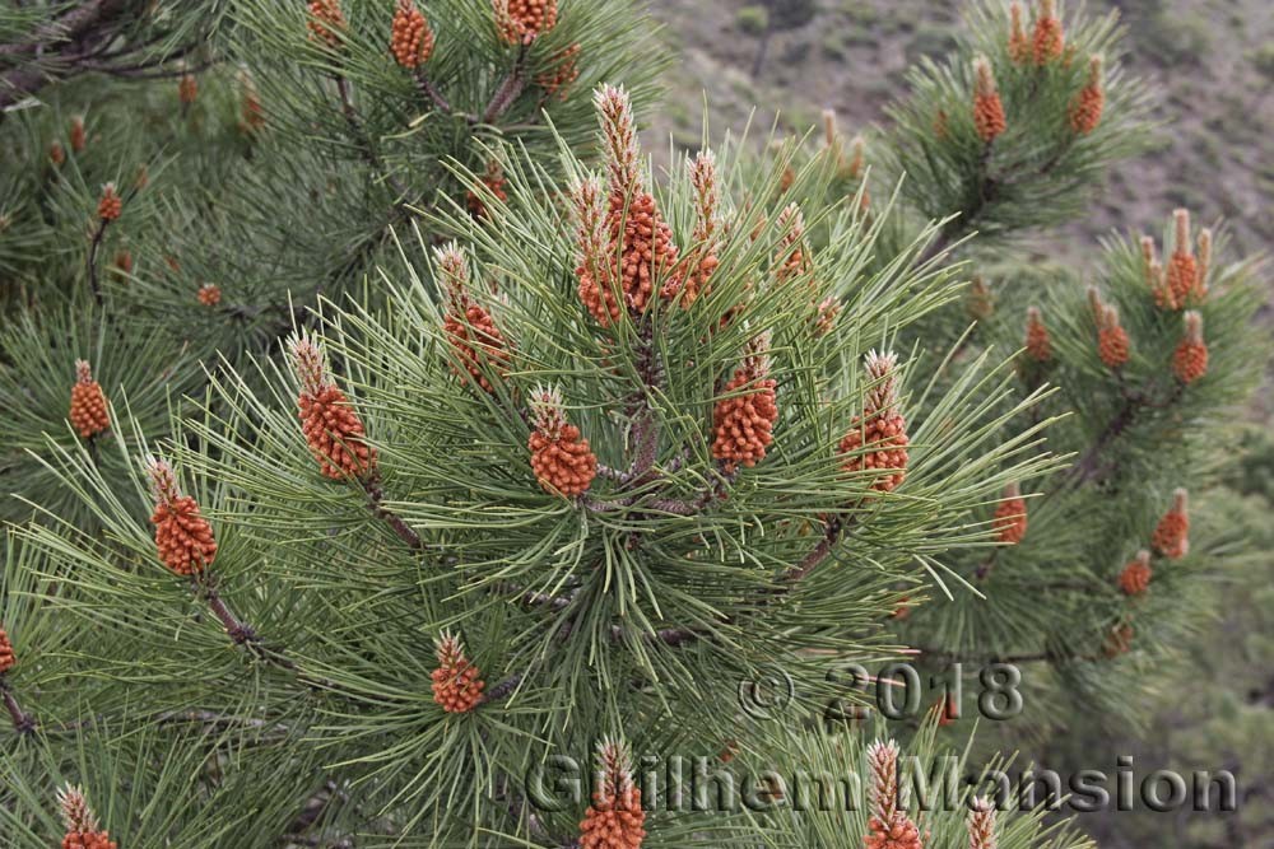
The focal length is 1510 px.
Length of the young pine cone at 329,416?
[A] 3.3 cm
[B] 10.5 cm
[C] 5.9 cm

C

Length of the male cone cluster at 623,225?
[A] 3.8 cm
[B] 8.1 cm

B

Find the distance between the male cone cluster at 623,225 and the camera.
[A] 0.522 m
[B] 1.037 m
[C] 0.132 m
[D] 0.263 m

A

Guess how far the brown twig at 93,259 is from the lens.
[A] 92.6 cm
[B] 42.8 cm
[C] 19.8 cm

A

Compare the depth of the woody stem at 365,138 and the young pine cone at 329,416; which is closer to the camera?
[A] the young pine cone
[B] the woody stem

A

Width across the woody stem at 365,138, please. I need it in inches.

0.3 in

